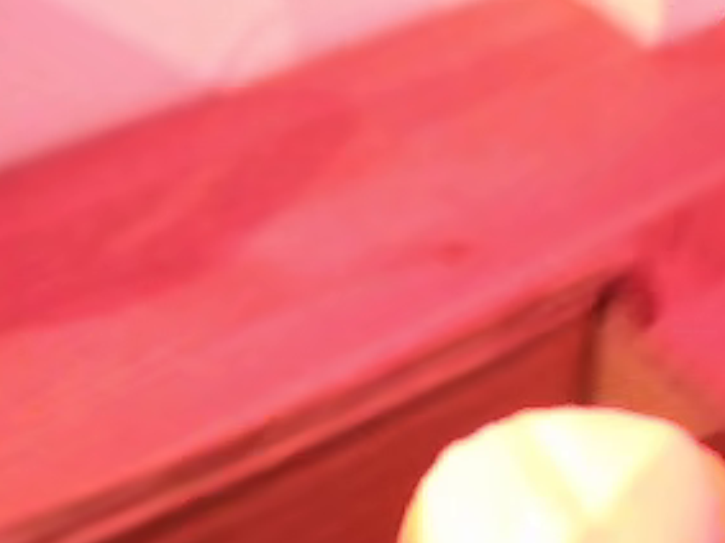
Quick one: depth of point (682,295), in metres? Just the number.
0.445
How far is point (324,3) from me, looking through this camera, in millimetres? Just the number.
567
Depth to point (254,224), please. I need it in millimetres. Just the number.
487
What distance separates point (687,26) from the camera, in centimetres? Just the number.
58.0
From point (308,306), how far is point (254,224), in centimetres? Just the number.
5.5
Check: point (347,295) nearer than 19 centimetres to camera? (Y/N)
N
